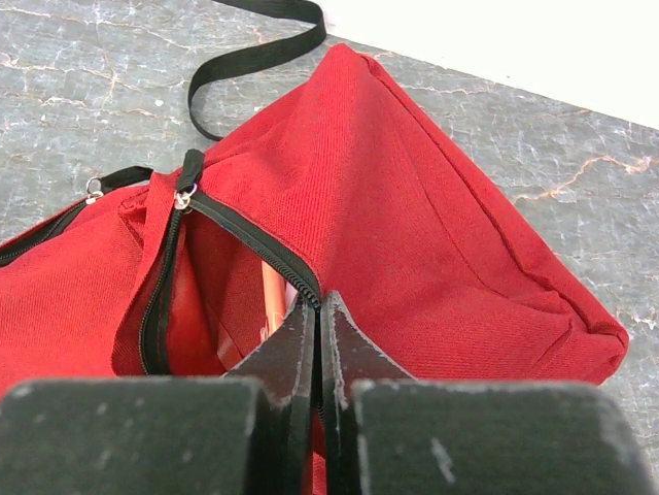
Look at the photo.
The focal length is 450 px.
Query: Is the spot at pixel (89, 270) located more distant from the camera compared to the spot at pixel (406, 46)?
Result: No.
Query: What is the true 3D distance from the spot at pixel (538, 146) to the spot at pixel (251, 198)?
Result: 38.6 cm.
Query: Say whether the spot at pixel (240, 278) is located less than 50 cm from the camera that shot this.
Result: Yes.
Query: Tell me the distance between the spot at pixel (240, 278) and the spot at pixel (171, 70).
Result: 30.6 cm.
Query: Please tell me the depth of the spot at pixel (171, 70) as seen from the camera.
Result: 46.2 cm.
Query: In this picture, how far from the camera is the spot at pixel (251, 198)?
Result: 18.7 cm.
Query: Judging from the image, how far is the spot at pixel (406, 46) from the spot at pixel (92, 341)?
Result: 43.6 cm.
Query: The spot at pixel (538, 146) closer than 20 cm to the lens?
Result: No.
